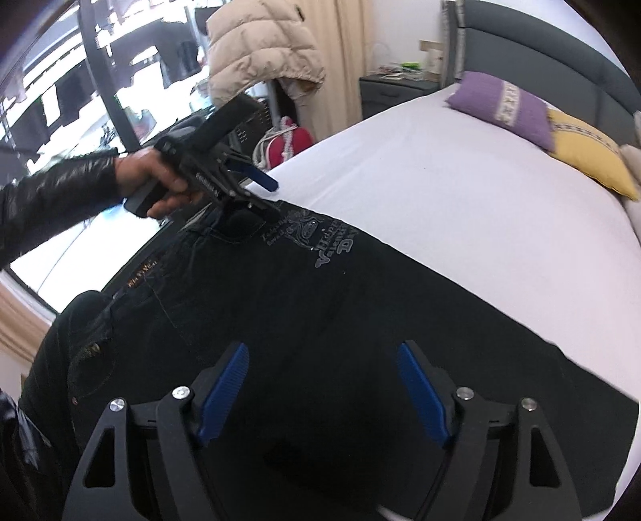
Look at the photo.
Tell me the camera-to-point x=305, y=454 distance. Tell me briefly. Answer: The depth is 163 mm.
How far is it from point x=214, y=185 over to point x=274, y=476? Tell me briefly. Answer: ~277 mm
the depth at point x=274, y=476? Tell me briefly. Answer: 151 mm.
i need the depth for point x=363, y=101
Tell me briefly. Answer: Depth: 1391 mm.
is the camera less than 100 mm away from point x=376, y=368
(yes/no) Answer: No.
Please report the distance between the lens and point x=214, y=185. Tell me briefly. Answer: Roughly 220 mm from the viewpoint.
